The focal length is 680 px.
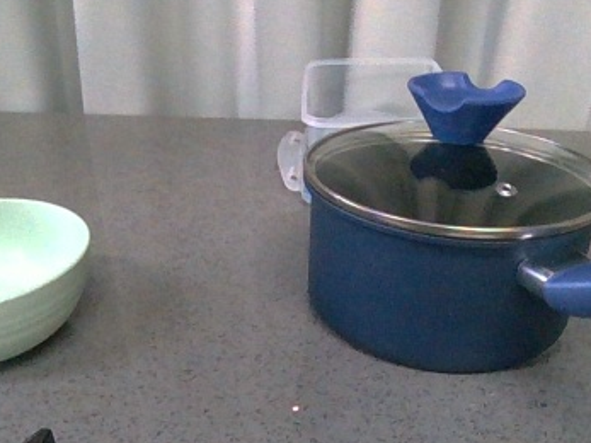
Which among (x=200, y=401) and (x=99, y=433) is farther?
(x=200, y=401)

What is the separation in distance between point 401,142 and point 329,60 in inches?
14.42

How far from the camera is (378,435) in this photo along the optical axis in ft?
1.049

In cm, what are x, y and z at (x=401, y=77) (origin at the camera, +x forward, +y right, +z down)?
(75.5, 11.3, -15.3)

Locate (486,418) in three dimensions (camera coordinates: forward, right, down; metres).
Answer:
(0.332, 0.095, 0.098)

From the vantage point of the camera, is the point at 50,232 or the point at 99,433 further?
the point at 50,232

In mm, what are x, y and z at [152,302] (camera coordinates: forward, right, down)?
(424, -91, 51)

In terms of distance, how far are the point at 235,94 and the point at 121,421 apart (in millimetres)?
527

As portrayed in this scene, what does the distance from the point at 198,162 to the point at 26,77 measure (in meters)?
0.277

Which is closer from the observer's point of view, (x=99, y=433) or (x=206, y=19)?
(x=99, y=433)

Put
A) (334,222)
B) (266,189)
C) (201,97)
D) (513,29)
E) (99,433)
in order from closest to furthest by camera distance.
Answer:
(99,433), (334,222), (266,189), (513,29), (201,97)

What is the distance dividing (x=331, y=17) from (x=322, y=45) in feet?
0.095

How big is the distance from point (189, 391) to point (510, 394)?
16.7cm

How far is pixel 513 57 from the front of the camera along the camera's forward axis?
75.4cm

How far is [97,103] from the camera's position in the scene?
0.794m

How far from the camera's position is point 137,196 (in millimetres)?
583

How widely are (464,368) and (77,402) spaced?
205 mm

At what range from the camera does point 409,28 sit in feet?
2.408

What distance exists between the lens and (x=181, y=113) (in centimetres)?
81.2

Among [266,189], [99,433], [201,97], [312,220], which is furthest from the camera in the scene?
[201,97]

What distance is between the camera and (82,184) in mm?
606

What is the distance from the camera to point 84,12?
74.6 cm

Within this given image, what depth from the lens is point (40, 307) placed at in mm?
340
